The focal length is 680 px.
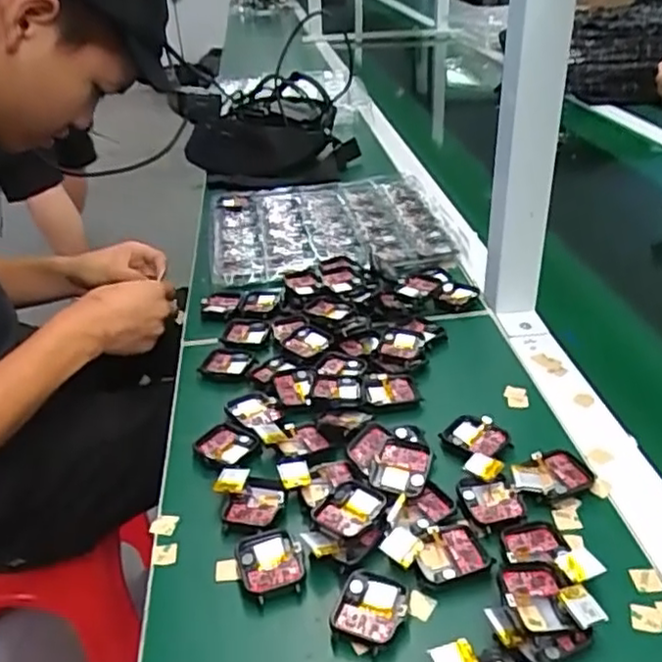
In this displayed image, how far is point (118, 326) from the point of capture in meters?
0.718

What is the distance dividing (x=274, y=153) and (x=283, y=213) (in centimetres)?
24.1

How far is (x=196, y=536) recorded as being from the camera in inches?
17.44

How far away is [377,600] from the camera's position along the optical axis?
0.382 metres

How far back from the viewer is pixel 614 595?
0.381 m

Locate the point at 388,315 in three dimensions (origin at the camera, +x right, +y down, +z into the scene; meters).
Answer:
(0.054, -0.014, 0.639)

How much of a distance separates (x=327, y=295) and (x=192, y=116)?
0.259 meters

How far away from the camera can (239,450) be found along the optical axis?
0.502 metres

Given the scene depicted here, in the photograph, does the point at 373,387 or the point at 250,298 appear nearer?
the point at 373,387

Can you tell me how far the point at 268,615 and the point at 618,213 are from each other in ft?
4.859

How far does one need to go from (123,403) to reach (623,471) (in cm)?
56.8

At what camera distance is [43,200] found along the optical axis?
86.89 inches

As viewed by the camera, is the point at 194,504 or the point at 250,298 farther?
the point at 250,298

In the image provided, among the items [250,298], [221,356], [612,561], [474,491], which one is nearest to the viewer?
[612,561]

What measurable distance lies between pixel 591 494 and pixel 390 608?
165mm

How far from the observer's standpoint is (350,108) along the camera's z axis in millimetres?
1297

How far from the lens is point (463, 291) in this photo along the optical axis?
0.684 m

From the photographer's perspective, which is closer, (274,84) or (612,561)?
(612,561)

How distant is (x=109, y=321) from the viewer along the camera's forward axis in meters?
0.712

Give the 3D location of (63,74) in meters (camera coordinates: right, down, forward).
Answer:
(-0.257, -0.246, 0.652)

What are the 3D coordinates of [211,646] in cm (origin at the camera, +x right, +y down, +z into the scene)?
(-6.6, 17.4, 37.5)

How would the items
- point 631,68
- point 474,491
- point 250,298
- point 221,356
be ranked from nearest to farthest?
point 474,491 → point 221,356 → point 250,298 → point 631,68

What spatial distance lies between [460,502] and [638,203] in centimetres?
134.2
